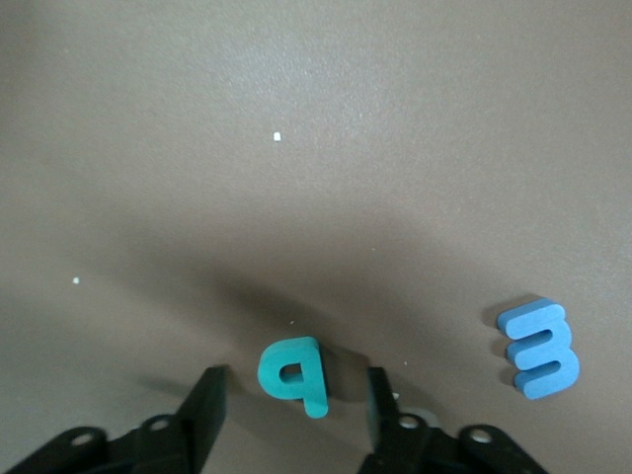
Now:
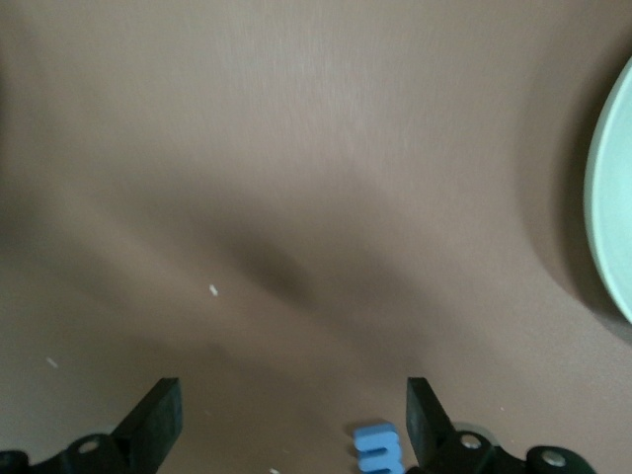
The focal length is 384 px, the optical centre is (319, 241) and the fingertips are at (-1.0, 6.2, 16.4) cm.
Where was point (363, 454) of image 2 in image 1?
[518, 344]
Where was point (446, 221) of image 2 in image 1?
out of view
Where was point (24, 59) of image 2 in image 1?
out of view
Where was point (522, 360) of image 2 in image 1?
out of view
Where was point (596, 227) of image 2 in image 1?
out of view
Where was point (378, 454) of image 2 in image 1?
[540, 341]
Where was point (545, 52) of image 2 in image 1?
out of view
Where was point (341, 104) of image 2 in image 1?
out of view
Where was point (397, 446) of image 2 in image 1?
[564, 325]
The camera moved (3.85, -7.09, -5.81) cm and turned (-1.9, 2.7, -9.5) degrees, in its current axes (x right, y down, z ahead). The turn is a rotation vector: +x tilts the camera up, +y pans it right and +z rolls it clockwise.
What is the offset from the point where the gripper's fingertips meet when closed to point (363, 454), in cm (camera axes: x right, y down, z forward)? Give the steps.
Match in image 1: (518, 344)
Lens distortion: small
Corrected for the turn = (518, 344) rotated by (1.9, -2.7, 9.5) degrees = (476, 357)
Parallax in x = 476 − 363 = 113 px
Pixels from centre = 476 − 319 = 157 px
Depth = (focal length × move right − pixels from centre × move ahead) ÷ parallax = (384 × 3.85 − 157 × (-5.81)) ÷ 113 = (1478.4 − (-912.17)) ÷ 113 = 2390.57 ÷ 113 = 21.2 cm
Right of the camera ≈ 2.5 cm
Down from the camera ≈ 11.9 cm
Offset = (right, down, depth) − fingertips = (2.5, 11.9, 21.2) − (-1.0, 6.2, 16.4) = (3.5, 5.7, 4.8) cm
Between the fingers? no
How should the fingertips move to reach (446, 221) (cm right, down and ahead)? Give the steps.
Match in image 1: out of view, so can't triangulate
Depth by eye ≈ 19.1 cm
Right of the camera = (x − centre x) × depth ÷ focal length = (446 − 319) × 19.1 ÷ 384 = 6.3 cm
Down from the camera = (y − centre y) × depth ÷ focal length = (221 − 241) × 19.1 ÷ 384 = -1.0 cm
Offset = (right, down, depth) − fingertips = (6.3, -1.0, 19.1) − (-1.0, 6.2, 16.4) = (7.3, -7.2, 2.7) cm
Between the fingers? no
